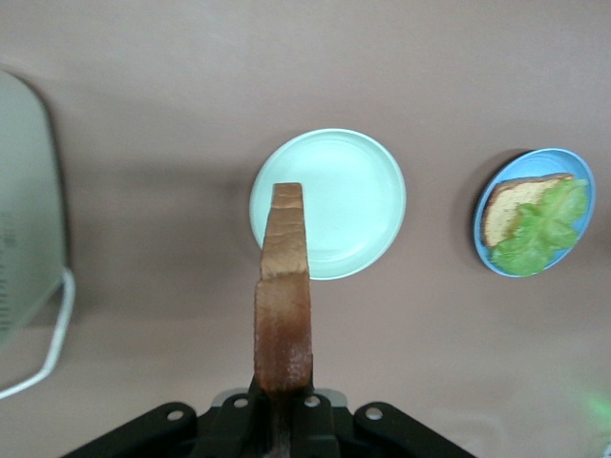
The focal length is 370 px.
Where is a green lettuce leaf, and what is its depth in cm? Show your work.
Pixel: (544, 231)
Edge pixels: (496, 265), (585, 194)
Span in pixels = sqrt((585 - 496)**2 + (265 - 194)**2) = 114 px
Actual span ~ 16.1 cm
Depth = focal length * actual span / span in pixels = 370 * 16.1 / 114 = 52.3 cm
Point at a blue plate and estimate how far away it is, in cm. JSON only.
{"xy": [350, 178], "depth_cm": 47.9}
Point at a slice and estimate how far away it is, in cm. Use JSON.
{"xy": [512, 193], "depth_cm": 51.4}
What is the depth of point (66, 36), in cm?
36.9
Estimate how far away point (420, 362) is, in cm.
62.6
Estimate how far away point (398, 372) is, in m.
0.624
